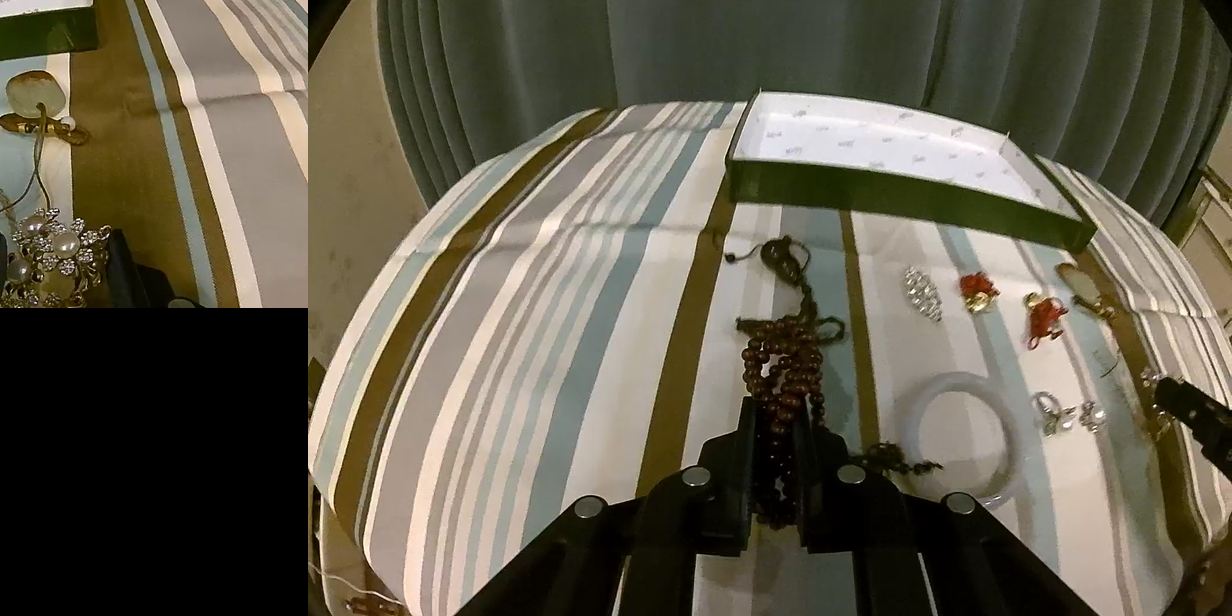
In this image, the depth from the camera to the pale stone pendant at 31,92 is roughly 198 mm.
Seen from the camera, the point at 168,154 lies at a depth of 187 mm.
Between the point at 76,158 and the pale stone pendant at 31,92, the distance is 52 mm.
